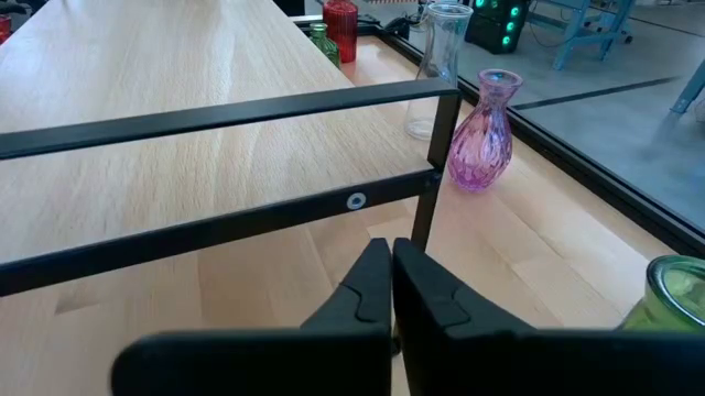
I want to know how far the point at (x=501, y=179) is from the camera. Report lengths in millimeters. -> About 384 millimeters.
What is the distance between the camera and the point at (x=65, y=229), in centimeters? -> Roughly 10.7 centimeters from the viewpoint.
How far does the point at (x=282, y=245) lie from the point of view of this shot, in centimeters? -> Estimated at 29.9 centimeters.
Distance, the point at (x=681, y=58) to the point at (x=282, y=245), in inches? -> Estimated: 164.4 inches.
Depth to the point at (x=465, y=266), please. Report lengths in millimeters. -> 291 millimeters from the camera.
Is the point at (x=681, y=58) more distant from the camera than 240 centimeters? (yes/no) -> yes
